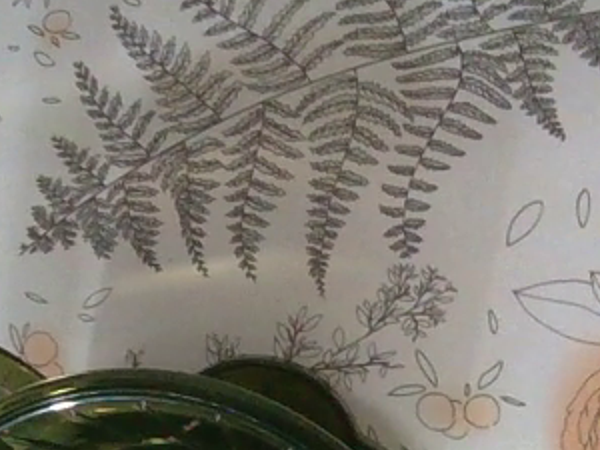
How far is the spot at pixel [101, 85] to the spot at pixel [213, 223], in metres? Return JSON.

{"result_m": 0.050}

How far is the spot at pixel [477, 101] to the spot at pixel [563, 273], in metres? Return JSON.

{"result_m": 0.046}

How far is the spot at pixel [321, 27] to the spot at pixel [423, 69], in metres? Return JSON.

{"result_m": 0.028}

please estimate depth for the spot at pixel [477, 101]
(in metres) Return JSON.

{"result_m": 0.199}

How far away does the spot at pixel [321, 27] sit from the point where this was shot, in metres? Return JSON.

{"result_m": 0.205}

